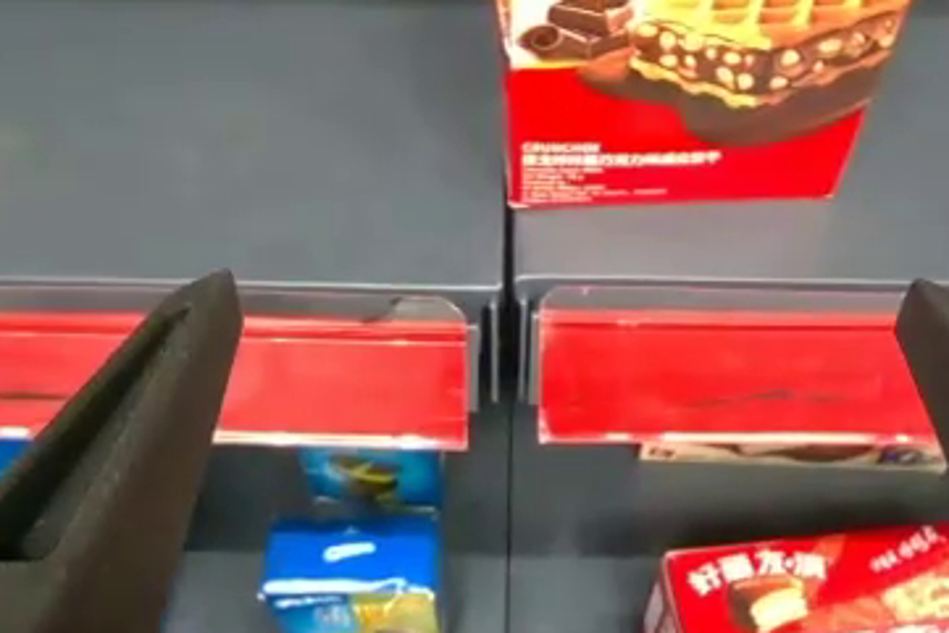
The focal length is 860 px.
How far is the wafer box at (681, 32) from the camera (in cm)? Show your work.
Real size ≈ 9.7 cm
Opposite edges: (500, 32), (900, 32)
Size in pixels = 900 − 500 = 400 px
Depth = focal length × real size ÷ size in pixels = 860 × 9.7 ÷ 400 = 20.9 cm
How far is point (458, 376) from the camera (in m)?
0.237
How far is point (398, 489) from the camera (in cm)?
60.5
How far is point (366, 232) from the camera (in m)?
0.246
